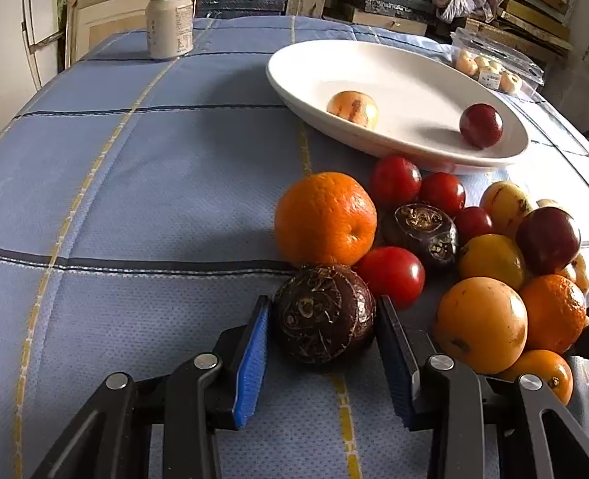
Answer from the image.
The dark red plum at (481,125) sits 20.9 cm from the camera.
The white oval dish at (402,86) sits 30.6 cm from the camera.
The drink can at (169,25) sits 29.3 cm from the camera.
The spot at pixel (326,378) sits 11.9 cm from the camera.
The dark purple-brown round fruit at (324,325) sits 10.3 cm from the camera.
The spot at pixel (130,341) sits 12.0 cm from the camera.
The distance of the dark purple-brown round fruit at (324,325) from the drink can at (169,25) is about 39.0 cm.
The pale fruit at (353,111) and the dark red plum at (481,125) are 11.9 cm apart.
